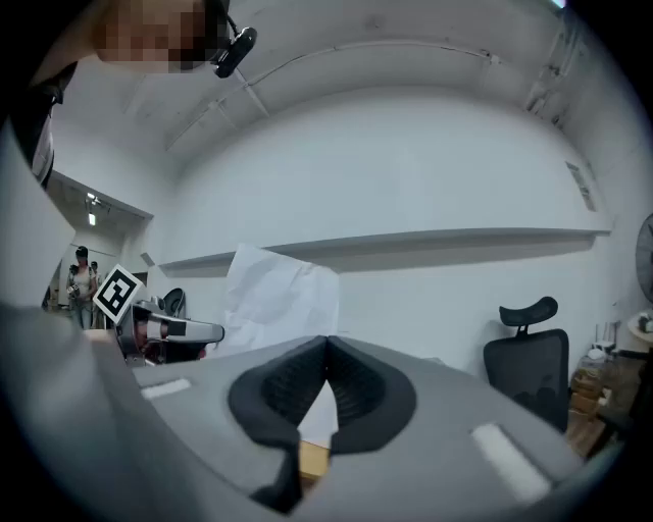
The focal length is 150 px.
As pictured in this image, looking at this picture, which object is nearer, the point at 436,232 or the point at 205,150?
the point at 436,232

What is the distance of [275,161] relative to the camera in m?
1.074

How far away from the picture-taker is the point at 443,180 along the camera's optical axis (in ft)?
2.331

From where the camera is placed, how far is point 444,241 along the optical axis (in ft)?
2.624

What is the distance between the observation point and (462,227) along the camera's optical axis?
0.636 m

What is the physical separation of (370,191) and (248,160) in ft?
3.844

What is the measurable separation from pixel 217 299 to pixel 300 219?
3.394ft

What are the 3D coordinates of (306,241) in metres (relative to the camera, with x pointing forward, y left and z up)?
(0.851, 0.112, 0.108)

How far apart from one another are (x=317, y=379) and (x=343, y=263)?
85.2 cm

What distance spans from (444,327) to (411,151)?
3.608ft

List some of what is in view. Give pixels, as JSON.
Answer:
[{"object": "sheet", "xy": [281, 298]}]

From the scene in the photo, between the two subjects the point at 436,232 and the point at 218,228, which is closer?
the point at 436,232

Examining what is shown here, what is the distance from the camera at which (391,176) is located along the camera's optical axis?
31.37 inches

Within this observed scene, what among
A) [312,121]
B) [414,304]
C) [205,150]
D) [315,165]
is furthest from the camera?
[205,150]

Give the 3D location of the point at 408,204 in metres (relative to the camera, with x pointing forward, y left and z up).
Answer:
(0.738, -0.437, 0.299)

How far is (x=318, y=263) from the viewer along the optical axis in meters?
0.978

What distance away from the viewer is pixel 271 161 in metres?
1.087

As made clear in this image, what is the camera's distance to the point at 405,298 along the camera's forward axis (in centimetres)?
80.2
